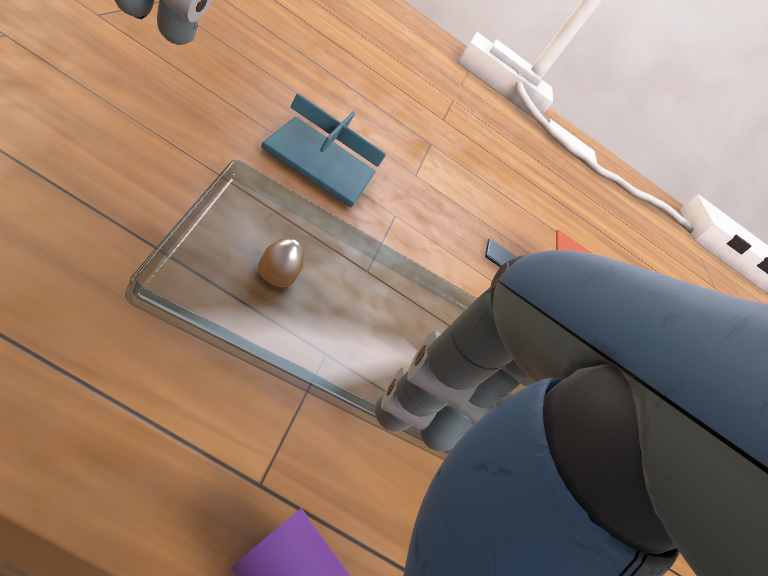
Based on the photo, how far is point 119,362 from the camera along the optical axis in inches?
12.78

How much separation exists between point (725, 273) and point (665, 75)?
1.188m

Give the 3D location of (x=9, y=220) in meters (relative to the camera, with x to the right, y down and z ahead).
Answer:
(-0.239, -0.043, 0.350)

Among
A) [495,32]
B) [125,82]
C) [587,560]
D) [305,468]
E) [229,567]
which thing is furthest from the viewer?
[495,32]

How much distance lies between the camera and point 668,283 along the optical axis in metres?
0.123

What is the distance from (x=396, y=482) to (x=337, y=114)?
492 millimetres

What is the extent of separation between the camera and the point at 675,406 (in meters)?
0.093

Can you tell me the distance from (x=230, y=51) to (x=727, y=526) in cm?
71.0

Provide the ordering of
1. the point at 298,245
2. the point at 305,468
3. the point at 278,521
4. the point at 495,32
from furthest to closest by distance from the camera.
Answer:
the point at 495,32
the point at 298,245
the point at 305,468
the point at 278,521

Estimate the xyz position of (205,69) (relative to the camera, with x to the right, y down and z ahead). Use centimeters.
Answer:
(-19.7, -24.2, 60.5)

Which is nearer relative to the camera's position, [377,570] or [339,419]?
[377,570]

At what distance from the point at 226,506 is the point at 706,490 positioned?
273mm

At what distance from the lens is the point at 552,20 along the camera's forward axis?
2034mm

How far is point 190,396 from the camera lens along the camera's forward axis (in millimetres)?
334

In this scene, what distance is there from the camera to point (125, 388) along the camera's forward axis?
12.44 inches

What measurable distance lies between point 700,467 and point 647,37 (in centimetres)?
231.3

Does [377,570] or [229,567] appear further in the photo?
[377,570]

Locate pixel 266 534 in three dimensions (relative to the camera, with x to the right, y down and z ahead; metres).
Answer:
(-0.065, 0.136, 0.303)

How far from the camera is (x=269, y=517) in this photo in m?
0.310

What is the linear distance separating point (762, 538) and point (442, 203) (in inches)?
25.01

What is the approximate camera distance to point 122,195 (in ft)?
1.362

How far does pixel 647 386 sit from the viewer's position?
0.331 feet
